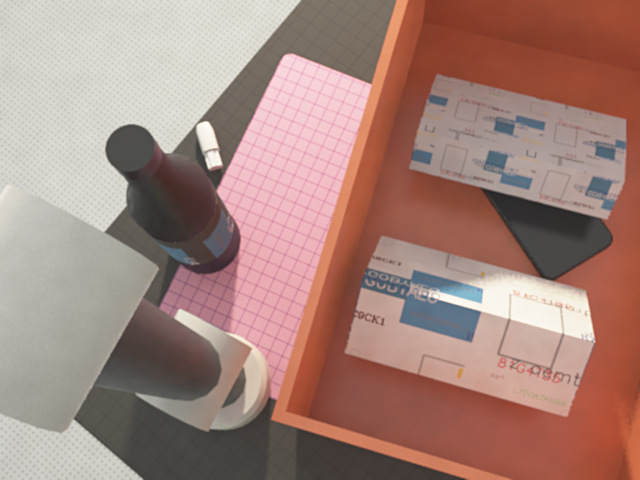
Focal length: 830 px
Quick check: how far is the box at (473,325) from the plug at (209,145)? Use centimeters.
distance from the box at (473,325) to the plug at (209,145) is roughly 28.5 cm

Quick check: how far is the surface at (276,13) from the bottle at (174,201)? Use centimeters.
distance from the surface at (276,13) to the bottle at (174,201) is roughly 130.8 cm

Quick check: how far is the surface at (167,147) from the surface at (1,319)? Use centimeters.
distance from the surface at (167,147) to the surface at (1,319) is roughly 150.0 cm

